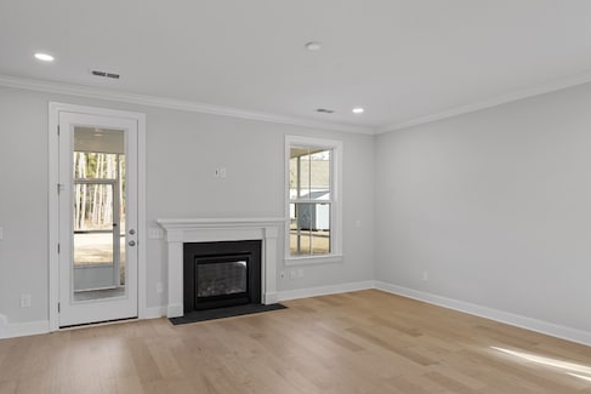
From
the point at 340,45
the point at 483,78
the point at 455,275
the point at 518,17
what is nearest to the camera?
the point at 518,17

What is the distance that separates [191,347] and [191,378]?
73 centimetres

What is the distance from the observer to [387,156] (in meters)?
6.34

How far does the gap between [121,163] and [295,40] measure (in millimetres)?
2691

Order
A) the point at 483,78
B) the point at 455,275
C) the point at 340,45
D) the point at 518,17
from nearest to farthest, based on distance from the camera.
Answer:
1. the point at 518,17
2. the point at 340,45
3. the point at 483,78
4. the point at 455,275

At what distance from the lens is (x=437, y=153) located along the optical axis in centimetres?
550

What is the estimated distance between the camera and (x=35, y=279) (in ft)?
14.0

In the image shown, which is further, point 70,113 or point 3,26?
point 70,113

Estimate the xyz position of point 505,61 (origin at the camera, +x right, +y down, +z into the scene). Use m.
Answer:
(1.89, -1.22, 3.55)

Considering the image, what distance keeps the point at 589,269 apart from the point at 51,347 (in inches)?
206

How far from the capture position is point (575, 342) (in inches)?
150

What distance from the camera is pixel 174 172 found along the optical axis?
16.4 ft

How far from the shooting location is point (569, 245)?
394 centimetres

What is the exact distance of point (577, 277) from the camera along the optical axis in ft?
12.7

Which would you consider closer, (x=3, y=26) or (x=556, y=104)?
(x=3, y=26)

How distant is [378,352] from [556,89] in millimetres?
3233

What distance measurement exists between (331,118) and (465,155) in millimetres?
1925

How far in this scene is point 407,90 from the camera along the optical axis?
4475 mm

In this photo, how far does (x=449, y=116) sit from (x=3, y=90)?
5138 millimetres

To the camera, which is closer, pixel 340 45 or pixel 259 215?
pixel 340 45

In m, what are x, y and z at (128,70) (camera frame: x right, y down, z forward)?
(-1.60, -1.21, 3.96)

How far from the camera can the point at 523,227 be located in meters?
4.38

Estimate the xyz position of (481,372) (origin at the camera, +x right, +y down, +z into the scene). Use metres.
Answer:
(1.50, 1.42, 3.13)
